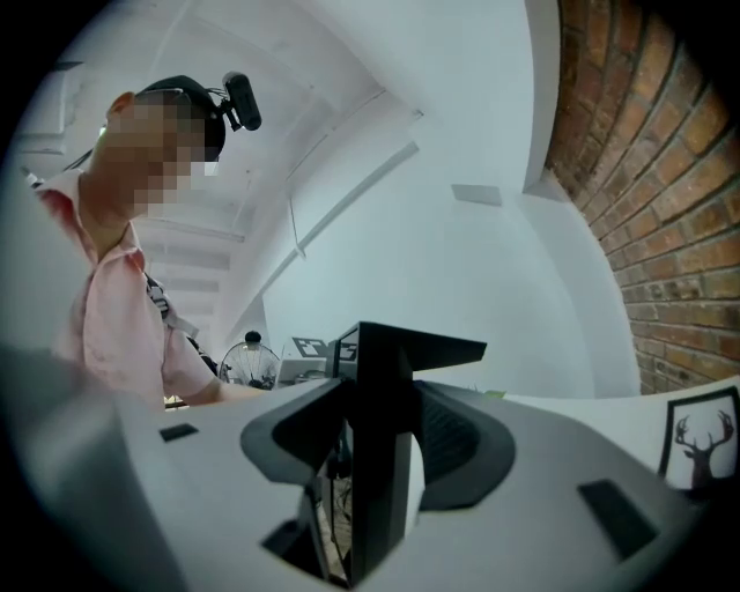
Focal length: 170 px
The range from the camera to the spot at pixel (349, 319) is 113.5 centimetres.
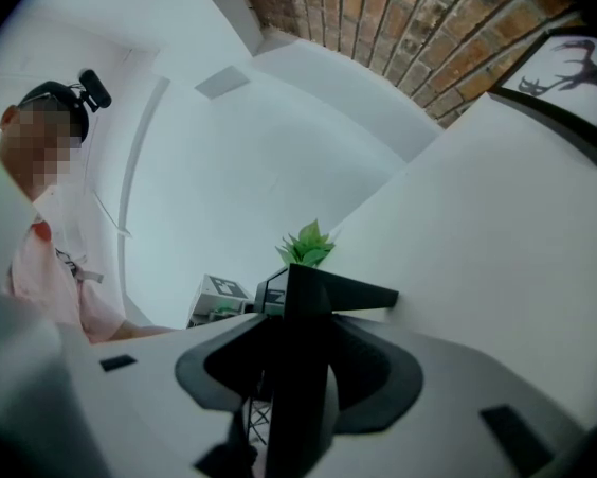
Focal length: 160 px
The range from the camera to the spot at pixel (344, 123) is 51.1 centimetres.
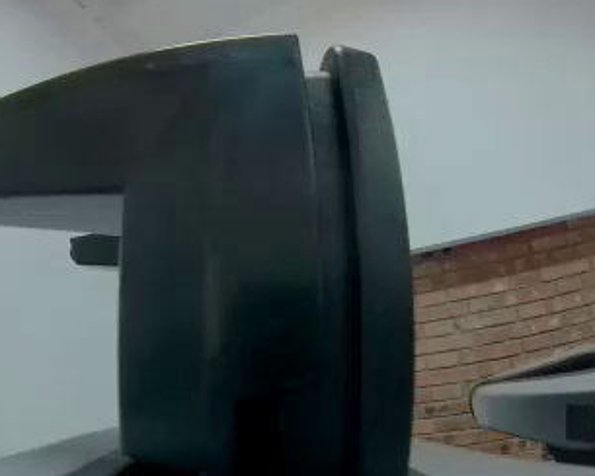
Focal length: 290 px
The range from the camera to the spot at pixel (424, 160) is 114.1 centimetres.
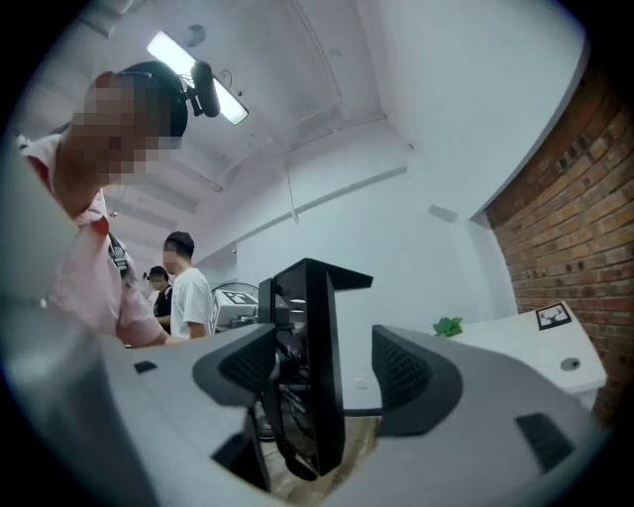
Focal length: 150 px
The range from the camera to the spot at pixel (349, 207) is 141.3 centimetres.
